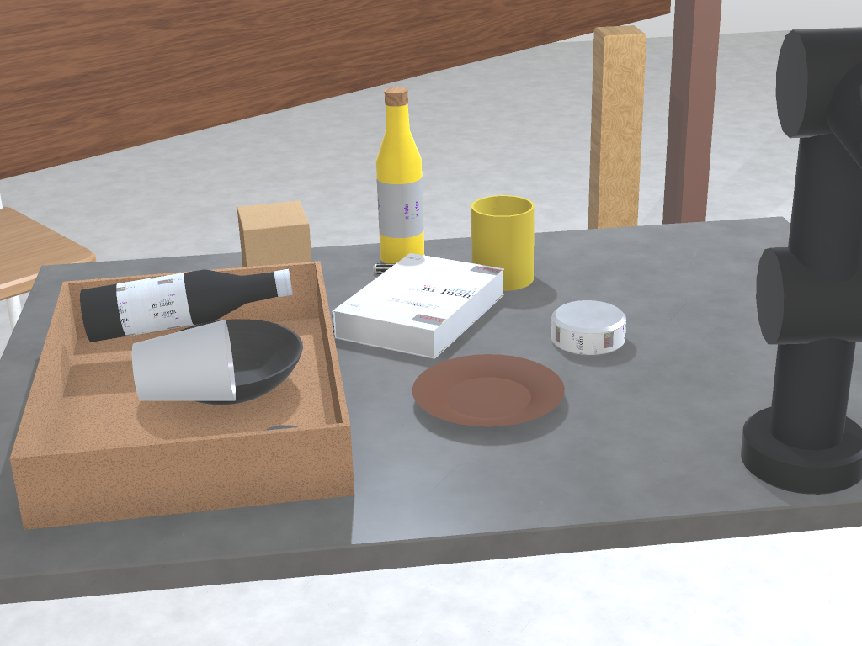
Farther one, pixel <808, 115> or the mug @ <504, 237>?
The mug @ <504, 237>.
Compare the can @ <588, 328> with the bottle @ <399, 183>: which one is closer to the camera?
The can.
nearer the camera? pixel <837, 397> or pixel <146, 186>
Pixel <837, 397>.
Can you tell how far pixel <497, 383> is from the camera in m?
1.34 metres.
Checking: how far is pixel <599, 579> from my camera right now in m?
2.15 metres.
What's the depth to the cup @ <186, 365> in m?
1.19 metres.
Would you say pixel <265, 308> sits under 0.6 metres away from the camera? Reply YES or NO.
NO.
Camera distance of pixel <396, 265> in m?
1.57 metres.
